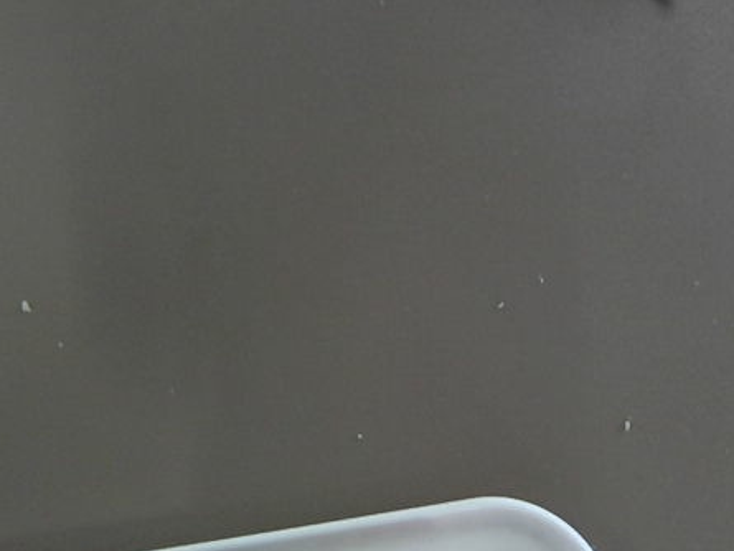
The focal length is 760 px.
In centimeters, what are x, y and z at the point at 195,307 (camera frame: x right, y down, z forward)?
(-5.8, 1.1, 26.5)

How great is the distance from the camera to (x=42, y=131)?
28.4 cm

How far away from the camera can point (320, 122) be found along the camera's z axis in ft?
0.853

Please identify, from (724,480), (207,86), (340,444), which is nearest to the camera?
(724,480)

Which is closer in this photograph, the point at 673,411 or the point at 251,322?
the point at 673,411

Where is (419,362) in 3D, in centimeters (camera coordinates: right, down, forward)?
(1.7, 2.8, 24.5)

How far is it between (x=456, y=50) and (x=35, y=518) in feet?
0.706

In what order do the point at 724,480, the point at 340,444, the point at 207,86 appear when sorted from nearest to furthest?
the point at 724,480 → the point at 340,444 → the point at 207,86

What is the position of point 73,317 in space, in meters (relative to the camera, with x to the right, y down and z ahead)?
(-0.102, 0.015, 0.275)

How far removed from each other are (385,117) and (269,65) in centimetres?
4.5

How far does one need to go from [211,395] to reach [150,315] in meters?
0.035

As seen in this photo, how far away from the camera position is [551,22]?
0.244 m

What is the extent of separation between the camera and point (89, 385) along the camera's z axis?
0.272 meters

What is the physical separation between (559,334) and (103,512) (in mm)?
166

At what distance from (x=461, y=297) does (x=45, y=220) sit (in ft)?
0.496

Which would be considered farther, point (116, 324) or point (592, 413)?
point (116, 324)

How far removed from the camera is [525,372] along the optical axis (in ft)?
0.776

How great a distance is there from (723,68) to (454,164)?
0.088m

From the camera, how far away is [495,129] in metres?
0.246

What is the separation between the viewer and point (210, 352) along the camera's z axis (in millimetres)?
262

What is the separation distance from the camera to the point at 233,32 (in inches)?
10.64

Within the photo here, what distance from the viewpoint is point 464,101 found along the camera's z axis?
0.249 metres
